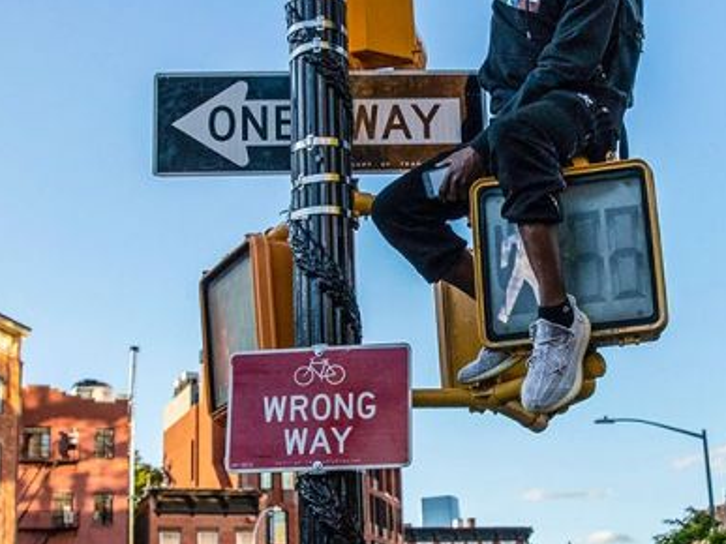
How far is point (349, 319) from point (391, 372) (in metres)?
0.35

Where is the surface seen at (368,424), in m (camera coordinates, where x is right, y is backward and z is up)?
(0.02, -3.93, -0.44)

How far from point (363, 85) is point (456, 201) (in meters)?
0.58

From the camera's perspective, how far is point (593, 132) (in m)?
4.40

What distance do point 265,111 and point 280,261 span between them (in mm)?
791

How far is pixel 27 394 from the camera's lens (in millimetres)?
67509

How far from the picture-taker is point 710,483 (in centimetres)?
3753

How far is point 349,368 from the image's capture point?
398 centimetres

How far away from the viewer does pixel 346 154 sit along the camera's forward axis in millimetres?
4494

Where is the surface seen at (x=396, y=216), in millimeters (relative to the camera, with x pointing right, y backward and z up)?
(116, -4625, 187)

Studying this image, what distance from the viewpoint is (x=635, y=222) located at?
161 inches

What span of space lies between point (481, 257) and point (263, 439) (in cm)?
88

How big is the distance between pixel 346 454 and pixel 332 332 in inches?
16.6

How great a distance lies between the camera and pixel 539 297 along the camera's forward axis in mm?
4003

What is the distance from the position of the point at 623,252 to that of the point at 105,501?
2551 inches

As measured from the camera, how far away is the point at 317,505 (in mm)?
3950

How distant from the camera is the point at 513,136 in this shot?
13.5 ft

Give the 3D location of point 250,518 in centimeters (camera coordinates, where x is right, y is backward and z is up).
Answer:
(-606, -7374, -1334)
